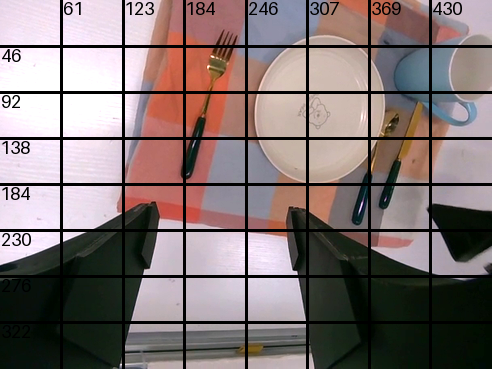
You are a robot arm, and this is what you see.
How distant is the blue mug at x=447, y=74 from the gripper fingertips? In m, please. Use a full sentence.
The blue mug at x=447, y=74 is located 0.384 m from the end effector's fingertips.
